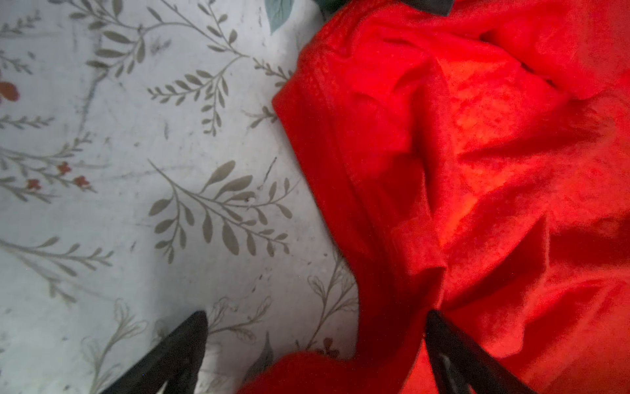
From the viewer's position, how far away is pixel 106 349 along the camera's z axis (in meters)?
0.087

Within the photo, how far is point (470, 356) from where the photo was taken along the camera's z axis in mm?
69

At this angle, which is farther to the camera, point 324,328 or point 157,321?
point 324,328

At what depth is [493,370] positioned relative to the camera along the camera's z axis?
2.48 inches

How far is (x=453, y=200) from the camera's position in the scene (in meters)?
0.122

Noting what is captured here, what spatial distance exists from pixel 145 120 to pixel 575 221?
0.906 ft

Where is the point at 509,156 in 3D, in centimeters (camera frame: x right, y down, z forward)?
(11.7, -2.3, 13.3)

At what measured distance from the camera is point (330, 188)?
0.107 m

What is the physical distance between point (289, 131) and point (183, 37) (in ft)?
0.181

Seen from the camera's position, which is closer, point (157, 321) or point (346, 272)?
point (157, 321)

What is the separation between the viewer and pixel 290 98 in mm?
100

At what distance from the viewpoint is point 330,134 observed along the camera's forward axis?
10.0cm

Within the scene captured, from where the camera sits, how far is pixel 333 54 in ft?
0.326

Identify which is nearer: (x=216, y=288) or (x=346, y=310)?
(x=216, y=288)

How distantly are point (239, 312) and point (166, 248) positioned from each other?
42 millimetres

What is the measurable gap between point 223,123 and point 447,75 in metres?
0.121

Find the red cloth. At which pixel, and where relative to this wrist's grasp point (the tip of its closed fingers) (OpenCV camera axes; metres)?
(459,170), offset (0.083, -0.065, 0.032)

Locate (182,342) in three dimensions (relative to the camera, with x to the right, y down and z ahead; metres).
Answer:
(-0.046, 0.047, 0.077)
